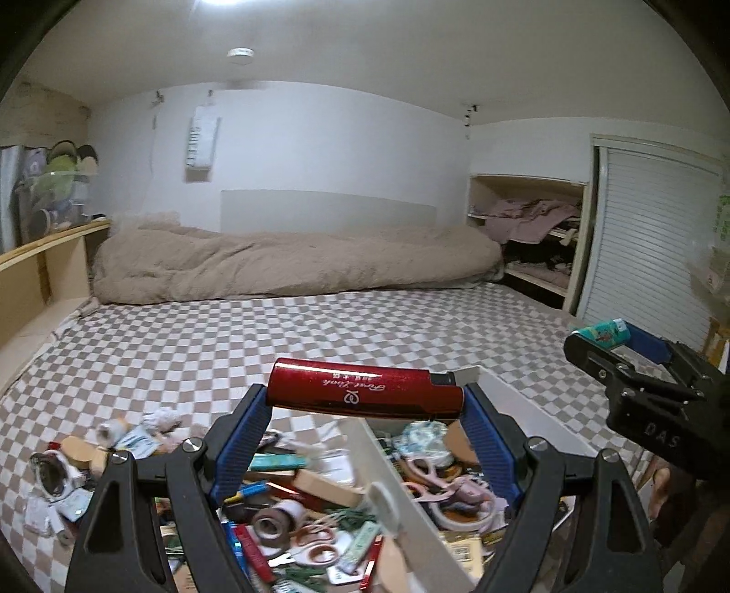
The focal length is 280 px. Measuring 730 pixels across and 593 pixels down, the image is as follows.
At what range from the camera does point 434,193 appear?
1.49 m

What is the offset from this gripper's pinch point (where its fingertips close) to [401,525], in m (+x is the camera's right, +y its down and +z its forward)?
(0.044, 0.202, 0.115)

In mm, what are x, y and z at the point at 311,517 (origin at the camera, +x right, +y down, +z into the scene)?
(-65, 265, 291)

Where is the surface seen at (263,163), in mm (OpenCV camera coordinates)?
(-454, -691, 1112)

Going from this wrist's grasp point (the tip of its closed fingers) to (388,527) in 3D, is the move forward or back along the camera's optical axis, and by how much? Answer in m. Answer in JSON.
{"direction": "forward", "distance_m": 0.146}

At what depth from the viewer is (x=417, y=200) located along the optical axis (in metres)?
1.47

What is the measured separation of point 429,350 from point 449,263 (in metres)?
0.61

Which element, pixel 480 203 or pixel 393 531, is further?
pixel 480 203

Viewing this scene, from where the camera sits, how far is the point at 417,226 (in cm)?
151.9

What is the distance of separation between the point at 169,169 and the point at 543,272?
6.250ft

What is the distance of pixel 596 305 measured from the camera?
905 mm

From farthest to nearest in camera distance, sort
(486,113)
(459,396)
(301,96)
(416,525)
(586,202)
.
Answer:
1. (486,113)
2. (301,96)
3. (586,202)
4. (416,525)
5. (459,396)

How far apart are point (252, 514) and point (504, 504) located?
33.7 cm

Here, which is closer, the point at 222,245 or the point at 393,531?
the point at 393,531

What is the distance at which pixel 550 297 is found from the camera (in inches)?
46.74

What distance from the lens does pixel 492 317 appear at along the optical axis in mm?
1008

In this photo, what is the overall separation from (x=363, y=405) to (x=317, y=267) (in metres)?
1.01

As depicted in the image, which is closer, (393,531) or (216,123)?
(393,531)

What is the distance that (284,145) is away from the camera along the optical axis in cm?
110.8

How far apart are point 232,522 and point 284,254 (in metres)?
0.98

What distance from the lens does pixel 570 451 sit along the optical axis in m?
0.29

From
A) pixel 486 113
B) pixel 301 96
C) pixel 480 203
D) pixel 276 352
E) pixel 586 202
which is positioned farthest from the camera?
pixel 480 203

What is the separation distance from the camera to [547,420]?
13.32 inches

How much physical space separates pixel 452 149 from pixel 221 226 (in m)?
1.35

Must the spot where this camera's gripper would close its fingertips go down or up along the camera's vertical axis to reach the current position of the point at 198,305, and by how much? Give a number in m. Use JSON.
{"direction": "up", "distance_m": 0.063}

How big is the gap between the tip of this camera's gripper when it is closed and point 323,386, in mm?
32

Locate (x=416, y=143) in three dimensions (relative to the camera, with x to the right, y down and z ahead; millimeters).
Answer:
(299, -937, 1326)
